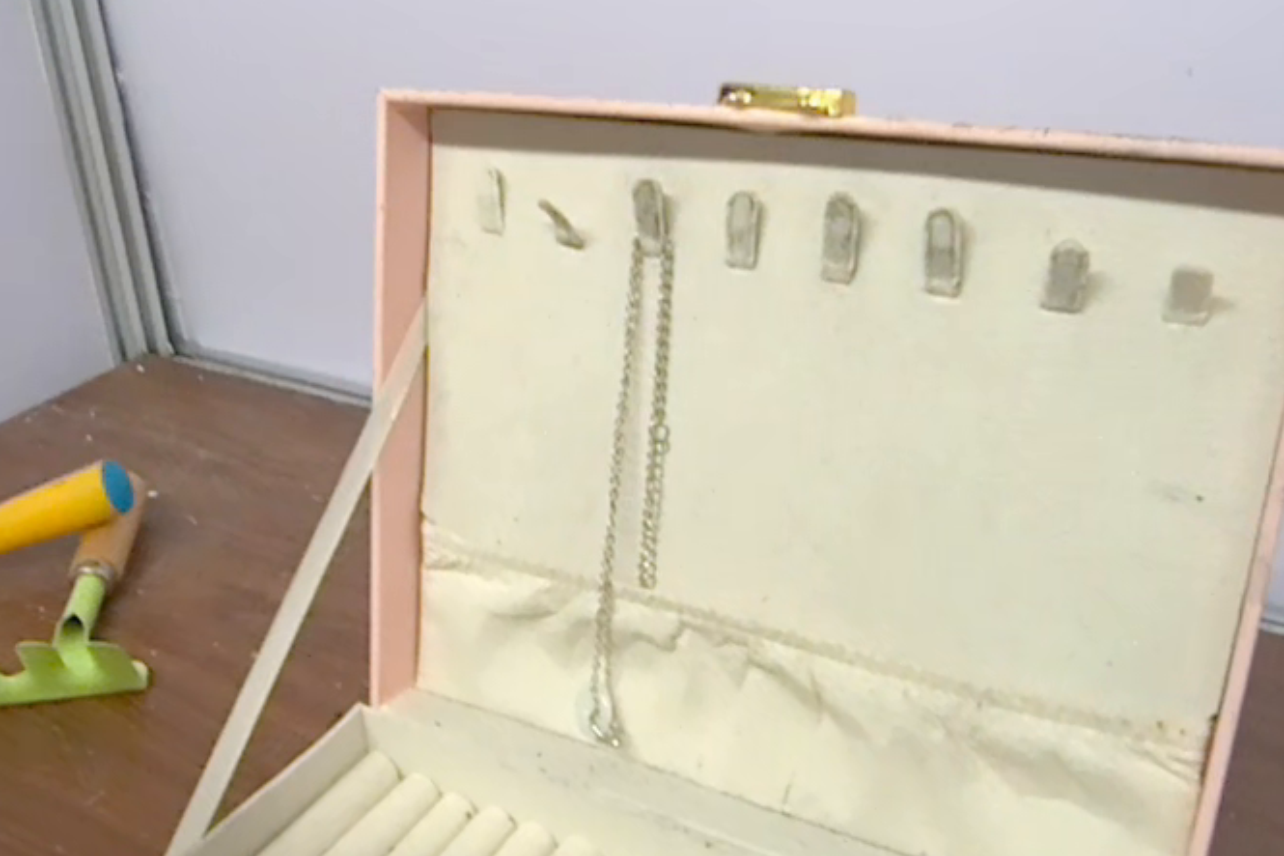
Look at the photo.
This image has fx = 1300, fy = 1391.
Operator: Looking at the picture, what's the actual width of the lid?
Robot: I'd say 23.3 cm.
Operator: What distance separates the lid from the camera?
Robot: It's about 33.0 cm away.
